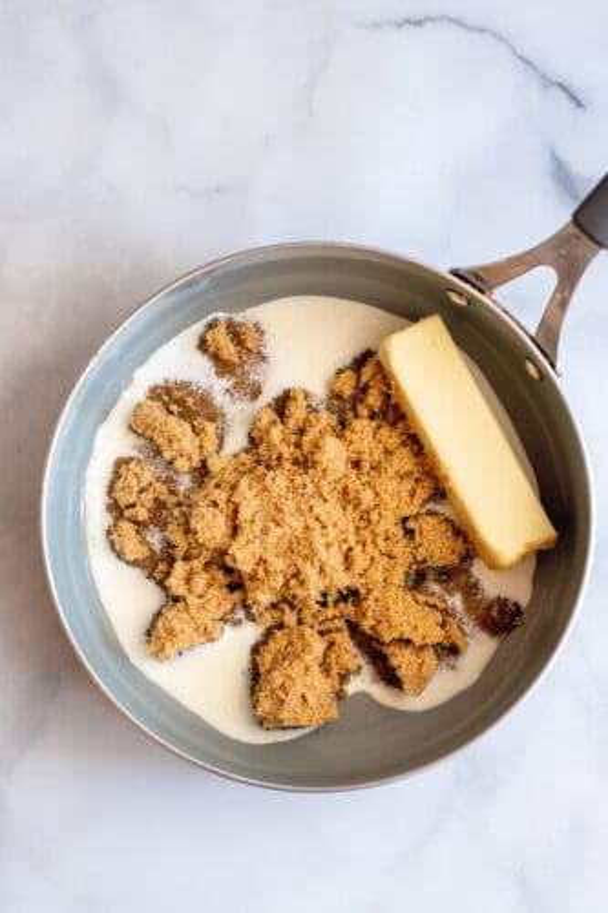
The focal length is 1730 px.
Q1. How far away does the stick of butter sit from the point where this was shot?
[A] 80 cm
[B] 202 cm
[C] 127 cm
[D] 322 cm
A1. A

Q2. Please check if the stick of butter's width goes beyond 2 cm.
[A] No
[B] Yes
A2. B

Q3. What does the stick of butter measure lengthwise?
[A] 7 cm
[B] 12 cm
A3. B

